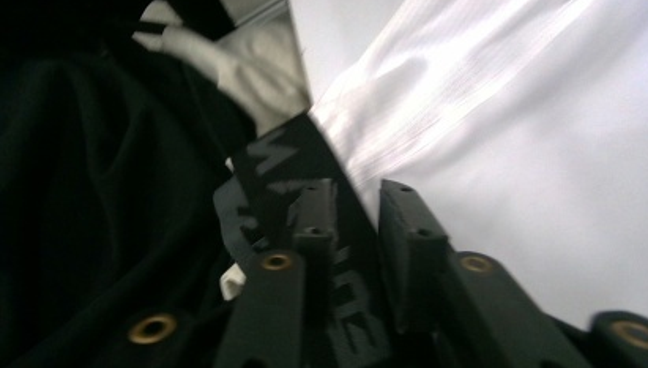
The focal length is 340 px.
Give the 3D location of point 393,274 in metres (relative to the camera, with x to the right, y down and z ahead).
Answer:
(0.017, 0.022, 0.084)

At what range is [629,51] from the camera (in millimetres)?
119

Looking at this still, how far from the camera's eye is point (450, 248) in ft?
0.242

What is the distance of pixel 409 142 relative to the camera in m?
0.145

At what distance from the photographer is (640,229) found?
103mm

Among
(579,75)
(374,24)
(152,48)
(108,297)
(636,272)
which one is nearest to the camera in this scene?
(636,272)

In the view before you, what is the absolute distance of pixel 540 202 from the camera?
0.117 m

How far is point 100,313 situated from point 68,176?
0.092 m

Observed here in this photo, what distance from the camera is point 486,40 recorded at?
0.138 m

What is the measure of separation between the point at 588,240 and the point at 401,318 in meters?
0.073

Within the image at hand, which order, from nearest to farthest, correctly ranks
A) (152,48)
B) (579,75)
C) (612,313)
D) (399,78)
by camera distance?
(612,313), (579,75), (399,78), (152,48)

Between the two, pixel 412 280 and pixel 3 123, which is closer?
pixel 412 280

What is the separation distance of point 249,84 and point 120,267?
0.166 m

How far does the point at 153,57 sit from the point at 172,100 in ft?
0.223

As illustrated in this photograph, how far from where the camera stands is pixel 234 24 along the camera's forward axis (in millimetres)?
458

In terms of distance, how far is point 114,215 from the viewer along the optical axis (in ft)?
0.701

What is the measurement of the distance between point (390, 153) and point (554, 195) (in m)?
0.061

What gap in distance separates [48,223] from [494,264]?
0.253 metres

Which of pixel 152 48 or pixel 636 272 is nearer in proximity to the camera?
pixel 636 272

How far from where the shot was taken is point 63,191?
0.721 feet

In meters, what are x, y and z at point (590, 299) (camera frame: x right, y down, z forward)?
(0.080, 0.035, 0.103)

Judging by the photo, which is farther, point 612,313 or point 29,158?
point 29,158

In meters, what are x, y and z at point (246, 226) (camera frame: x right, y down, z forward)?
(-0.029, 0.016, 0.128)
